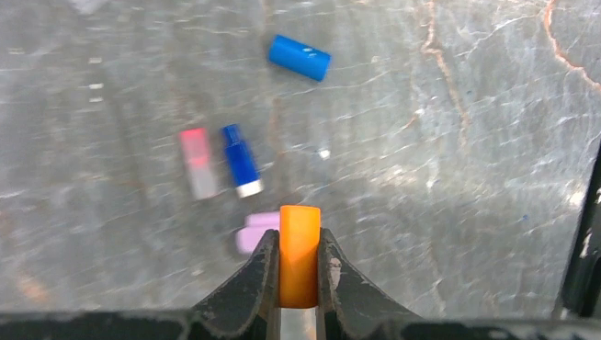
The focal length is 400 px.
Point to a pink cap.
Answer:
(198,161)

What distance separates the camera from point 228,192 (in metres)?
0.233

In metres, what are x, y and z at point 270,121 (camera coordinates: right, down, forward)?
(-0.017, -0.027, 0.225)

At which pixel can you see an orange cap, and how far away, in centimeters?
(299,258), 11.8 centimeters

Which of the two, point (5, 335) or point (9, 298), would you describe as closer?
point (5, 335)

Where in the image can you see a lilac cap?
(255, 232)

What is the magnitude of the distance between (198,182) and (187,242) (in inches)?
1.58

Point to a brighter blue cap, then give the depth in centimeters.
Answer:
(299,56), 20.6 centimeters

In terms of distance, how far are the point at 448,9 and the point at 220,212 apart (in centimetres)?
17.0

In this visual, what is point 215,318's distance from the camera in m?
0.072

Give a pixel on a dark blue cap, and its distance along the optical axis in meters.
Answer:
(241, 159), 0.218 meters

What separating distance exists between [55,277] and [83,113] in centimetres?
10.4

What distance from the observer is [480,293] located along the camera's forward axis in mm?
247

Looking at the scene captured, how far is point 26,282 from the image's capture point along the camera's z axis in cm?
24.3

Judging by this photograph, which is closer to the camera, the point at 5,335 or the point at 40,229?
the point at 5,335

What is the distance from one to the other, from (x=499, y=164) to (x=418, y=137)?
0.051m

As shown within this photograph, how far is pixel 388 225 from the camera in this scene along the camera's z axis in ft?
0.780

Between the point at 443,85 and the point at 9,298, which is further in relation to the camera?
the point at 9,298

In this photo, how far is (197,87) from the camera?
0.222 meters

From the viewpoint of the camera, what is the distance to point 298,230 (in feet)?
0.389

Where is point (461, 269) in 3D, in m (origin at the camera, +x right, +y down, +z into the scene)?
(0.101, 0.062, 0.244)

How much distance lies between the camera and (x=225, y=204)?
0.234 meters
